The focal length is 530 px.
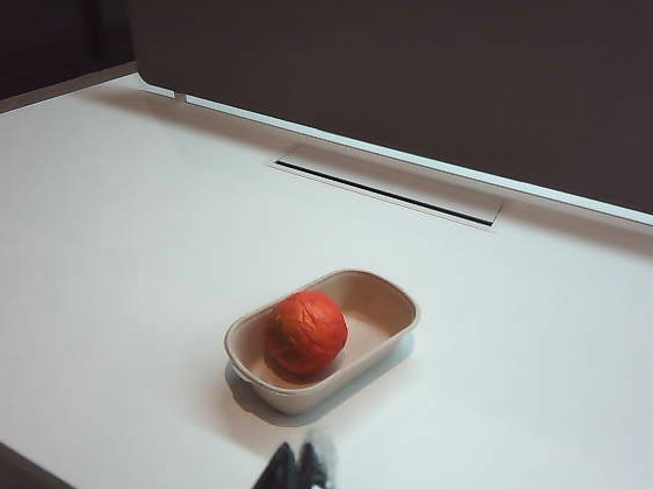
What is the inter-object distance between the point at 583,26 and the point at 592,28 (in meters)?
0.01

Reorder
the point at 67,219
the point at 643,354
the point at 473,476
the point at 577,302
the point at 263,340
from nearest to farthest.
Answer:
the point at 473,476, the point at 263,340, the point at 643,354, the point at 577,302, the point at 67,219

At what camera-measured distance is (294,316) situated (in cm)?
46.8

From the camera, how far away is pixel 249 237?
0.70 meters

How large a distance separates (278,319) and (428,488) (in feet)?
0.61

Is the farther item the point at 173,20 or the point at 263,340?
the point at 173,20

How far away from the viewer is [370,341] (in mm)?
544

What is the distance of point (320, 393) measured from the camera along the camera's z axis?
0.45m

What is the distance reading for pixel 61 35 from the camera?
2466 mm

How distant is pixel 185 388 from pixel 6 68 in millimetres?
2416

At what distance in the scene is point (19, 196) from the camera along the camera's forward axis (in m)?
0.76

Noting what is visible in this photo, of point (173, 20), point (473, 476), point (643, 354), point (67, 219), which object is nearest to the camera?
point (473, 476)

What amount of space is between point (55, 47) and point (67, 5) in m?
0.19

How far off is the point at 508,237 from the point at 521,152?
15.6 centimetres

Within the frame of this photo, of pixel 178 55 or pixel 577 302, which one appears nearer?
pixel 577 302

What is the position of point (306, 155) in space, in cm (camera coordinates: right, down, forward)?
(-3.4, -15.4, 92.1)

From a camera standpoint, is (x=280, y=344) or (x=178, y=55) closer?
(x=280, y=344)

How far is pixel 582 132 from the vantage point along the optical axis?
74.4 centimetres

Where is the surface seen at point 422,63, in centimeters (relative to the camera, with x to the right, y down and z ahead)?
(14.5, -27.4, 80.2)

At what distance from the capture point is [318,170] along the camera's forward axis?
87.5 cm

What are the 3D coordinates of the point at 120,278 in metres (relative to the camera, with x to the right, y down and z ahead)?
(-0.233, 0.039, 0.616)

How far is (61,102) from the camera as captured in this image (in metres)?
1.07

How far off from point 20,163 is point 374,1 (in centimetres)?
59.2
